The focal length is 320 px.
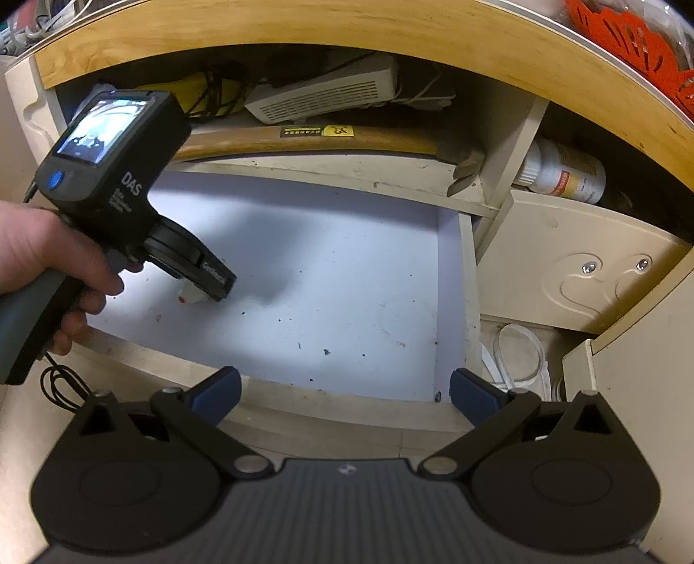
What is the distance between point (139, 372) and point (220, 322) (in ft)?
0.38

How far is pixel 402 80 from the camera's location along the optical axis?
0.887 feet

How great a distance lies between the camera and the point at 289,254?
0.32m

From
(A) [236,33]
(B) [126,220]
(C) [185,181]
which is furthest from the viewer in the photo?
(C) [185,181]

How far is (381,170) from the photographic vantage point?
0.892 ft

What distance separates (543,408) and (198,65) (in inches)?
17.01

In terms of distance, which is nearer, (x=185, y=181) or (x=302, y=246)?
(x=302, y=246)

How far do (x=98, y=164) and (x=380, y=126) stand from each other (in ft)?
0.81

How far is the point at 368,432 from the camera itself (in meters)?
0.16

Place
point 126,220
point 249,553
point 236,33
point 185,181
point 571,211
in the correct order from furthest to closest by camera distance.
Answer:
point 185,181 → point 571,211 → point 236,33 → point 126,220 → point 249,553

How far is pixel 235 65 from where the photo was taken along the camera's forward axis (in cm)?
29.1

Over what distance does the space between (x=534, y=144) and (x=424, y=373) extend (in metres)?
0.24

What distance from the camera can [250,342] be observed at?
270 mm

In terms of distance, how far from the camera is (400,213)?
0.36 meters

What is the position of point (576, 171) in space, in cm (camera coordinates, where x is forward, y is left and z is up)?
(23.9, -22.7, 11.9)

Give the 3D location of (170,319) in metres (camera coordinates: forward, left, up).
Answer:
(0.274, 0.164, -0.025)

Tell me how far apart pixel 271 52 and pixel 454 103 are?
0.22 meters

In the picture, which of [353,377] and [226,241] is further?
[226,241]

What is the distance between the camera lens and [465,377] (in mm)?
116

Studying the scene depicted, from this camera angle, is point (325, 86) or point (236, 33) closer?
point (236, 33)

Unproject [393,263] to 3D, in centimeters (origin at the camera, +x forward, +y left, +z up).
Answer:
(32.5, -5.0, 3.0)

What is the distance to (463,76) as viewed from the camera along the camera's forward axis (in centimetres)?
29.6

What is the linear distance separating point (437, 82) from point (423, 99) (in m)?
0.03
